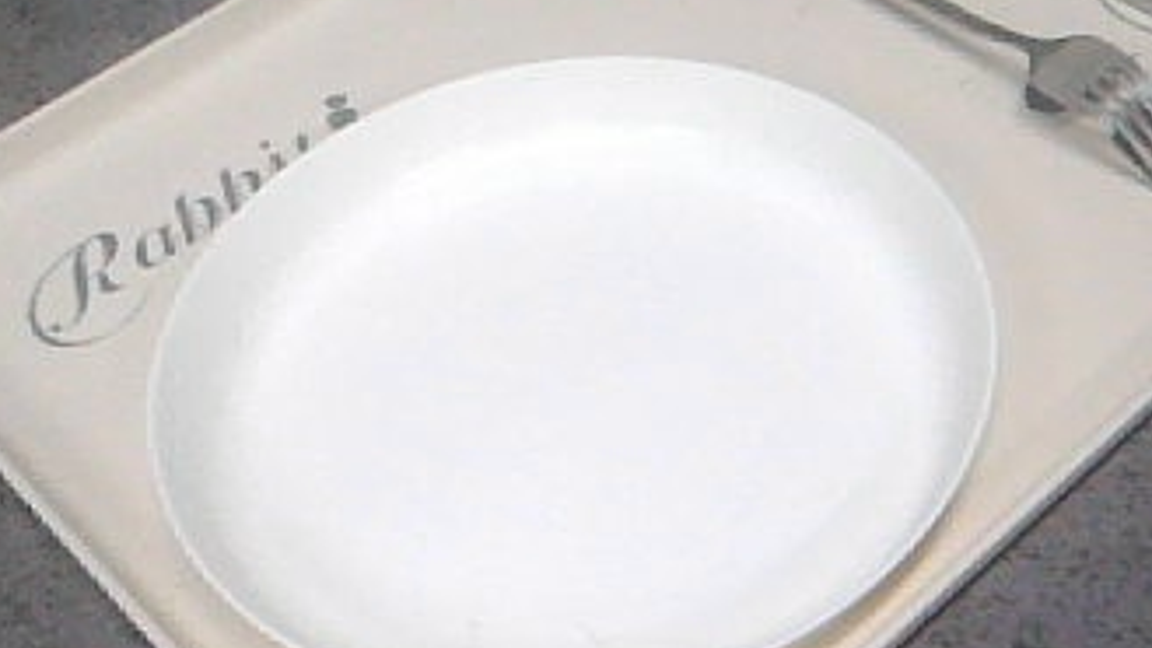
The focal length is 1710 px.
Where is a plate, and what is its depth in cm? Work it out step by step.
Pixel: (579, 380)
Endpoints: (152, 385), (992, 385)
Size in pixels = 992 - 152 = 840 px
Actual size ≈ 18.1 cm
Depth = focal length × actual size / size in pixels = 1710 × 18.1 / 840 = 36.8 cm
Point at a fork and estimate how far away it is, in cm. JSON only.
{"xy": [1083, 82], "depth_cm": 43.7}
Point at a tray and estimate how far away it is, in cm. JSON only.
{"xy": [19, 274], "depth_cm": 42.6}
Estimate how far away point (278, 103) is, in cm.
46.0
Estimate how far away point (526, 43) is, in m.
0.469
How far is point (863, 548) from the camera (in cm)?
35.0
